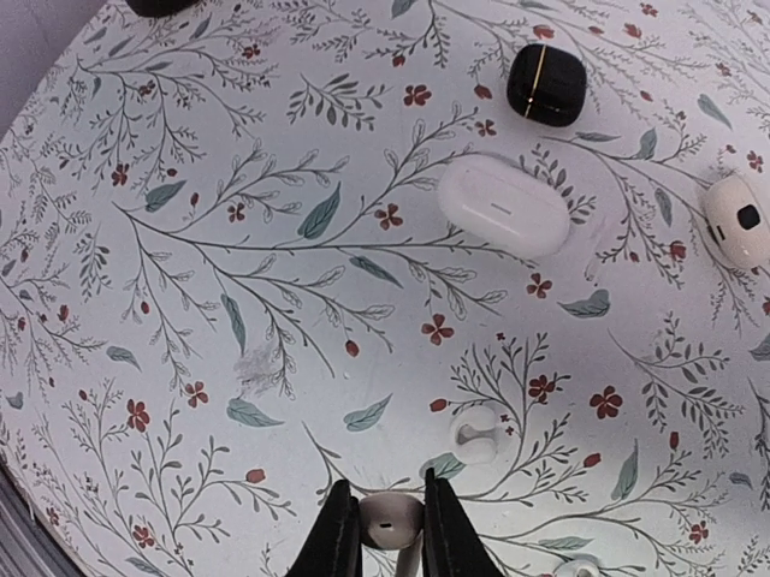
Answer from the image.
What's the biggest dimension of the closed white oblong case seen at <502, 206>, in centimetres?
About 6.6 centimetres.
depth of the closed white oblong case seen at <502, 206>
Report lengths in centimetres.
Approximately 17.9 centimetres.
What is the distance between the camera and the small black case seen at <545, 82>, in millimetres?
I'd say 191 millimetres.
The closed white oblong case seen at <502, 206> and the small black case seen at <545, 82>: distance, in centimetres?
8.2 centimetres
